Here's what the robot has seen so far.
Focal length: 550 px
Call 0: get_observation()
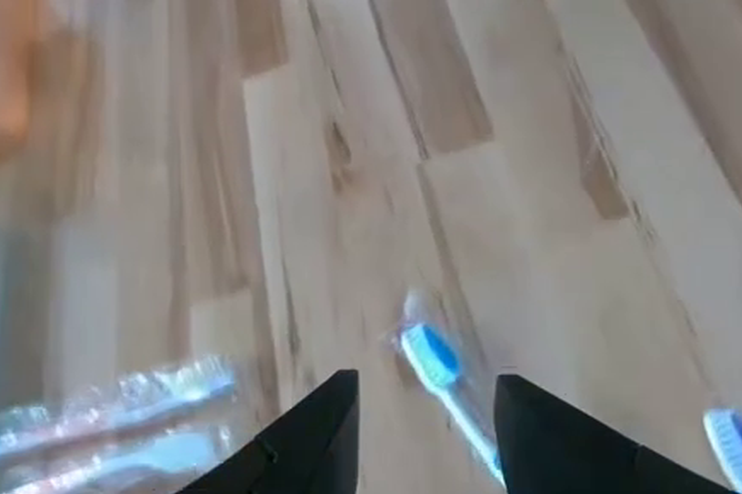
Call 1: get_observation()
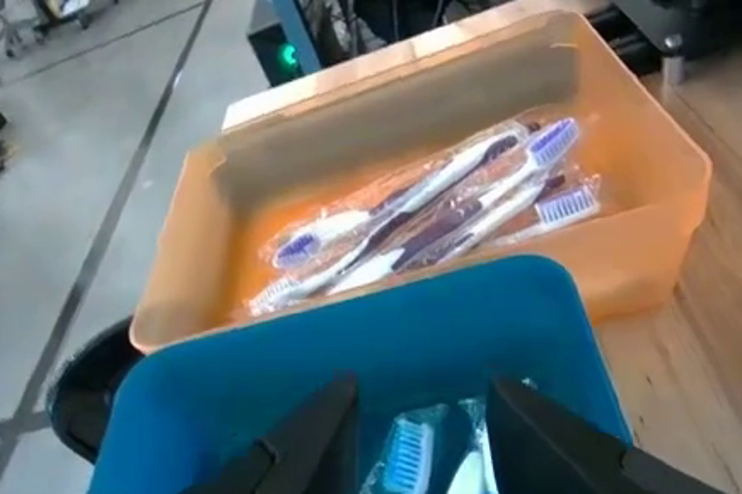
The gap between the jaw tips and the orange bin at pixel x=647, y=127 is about 19.9cm.
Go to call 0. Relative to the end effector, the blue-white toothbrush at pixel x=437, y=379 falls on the right.
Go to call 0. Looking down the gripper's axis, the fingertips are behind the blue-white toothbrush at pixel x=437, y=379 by 10.9cm.
